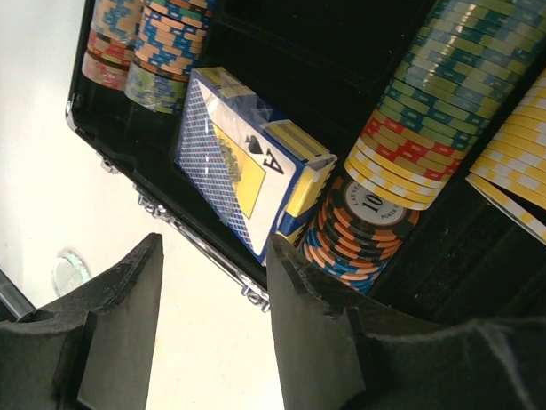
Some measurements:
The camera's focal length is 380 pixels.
> Is it a move to the right to line the TCP up with the yellow token @ (492, 194)? (yes/no)
Yes
> Compute the distance along the gripper's forward axis from the finger tips to the case @ (309, 41). A rough figure will do. Say it as you would aloud.
Ten centimetres
> Which way is the case @ (309, 41) from the fingertips, left or right, and how far? A rough figure will do. Say it as you would aloud.
Right five centimetres
